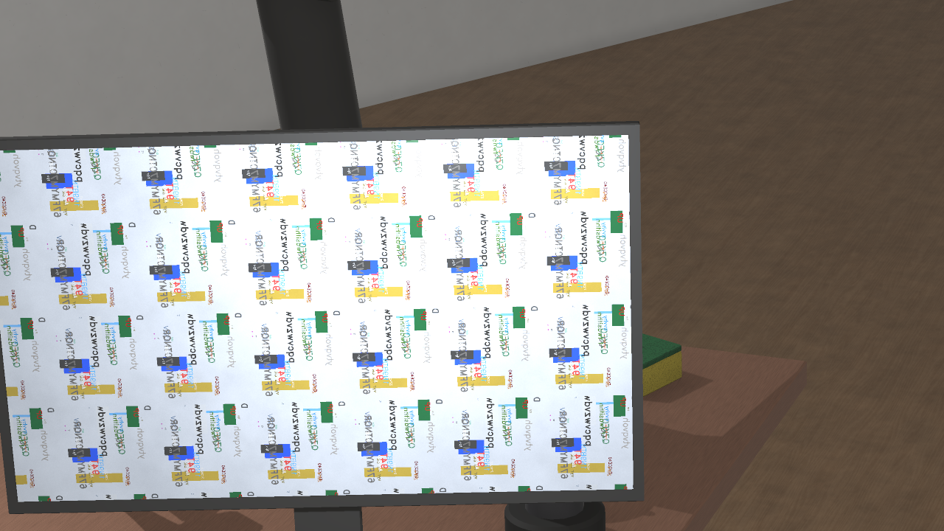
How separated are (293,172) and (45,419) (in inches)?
11.90

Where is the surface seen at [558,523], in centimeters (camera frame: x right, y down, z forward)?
(7.9, 23.5, 242.1)

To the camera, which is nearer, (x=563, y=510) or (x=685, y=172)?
(x=563, y=510)

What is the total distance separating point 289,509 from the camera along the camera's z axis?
254.7 centimetres

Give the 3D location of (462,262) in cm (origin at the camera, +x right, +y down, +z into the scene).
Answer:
(-0.7, -0.3, 214.0)

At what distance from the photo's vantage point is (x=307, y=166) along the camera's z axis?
2115 millimetres

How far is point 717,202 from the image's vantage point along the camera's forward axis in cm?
555.0

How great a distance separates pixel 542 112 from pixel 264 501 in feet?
13.141

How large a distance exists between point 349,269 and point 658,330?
2.795m

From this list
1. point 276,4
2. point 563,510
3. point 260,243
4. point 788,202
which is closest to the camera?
point 260,243

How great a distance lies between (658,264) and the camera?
17.135 ft

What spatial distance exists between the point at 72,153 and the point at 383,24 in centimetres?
414.0

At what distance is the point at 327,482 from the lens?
2.213 metres

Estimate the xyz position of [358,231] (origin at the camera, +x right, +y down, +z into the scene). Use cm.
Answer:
(-9.1, -2.7, 213.3)

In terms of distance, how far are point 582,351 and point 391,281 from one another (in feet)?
0.545

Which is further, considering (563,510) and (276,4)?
(276,4)

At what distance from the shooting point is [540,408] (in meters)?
2.185

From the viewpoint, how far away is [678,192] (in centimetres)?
561.5

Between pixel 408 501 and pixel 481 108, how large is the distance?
403.9 centimetres

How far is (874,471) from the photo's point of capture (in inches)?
169.63

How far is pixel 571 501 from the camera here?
221.4 cm

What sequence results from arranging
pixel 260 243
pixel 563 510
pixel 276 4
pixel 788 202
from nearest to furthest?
pixel 260 243
pixel 563 510
pixel 276 4
pixel 788 202

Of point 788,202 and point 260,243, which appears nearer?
point 260,243
